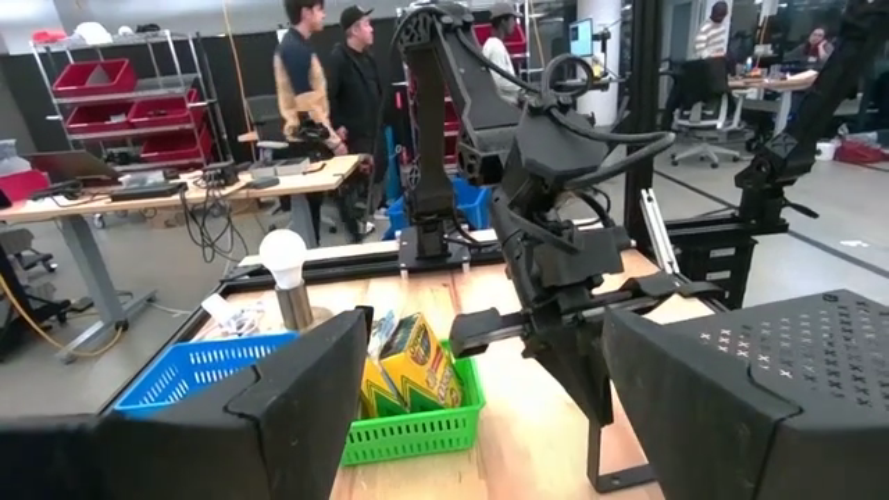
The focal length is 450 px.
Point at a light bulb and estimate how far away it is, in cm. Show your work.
Pixel: (282, 247)
Edges: (269, 232), (302, 280)
Apparent size = √((302 - 269)² + (280 - 232)²) = 58 px
Actual size ≈ 7.5 cm
Distance from the camera = focal length · actual size / apparent size = 450 · 7.5 / 58 = 58.2 cm
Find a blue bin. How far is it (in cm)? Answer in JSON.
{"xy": [196, 363], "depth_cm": 52.6}
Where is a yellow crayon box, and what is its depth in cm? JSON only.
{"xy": [409, 384], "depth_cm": 39.8}
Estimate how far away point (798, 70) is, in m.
3.613
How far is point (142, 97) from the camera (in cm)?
375.7
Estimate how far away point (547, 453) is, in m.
0.395
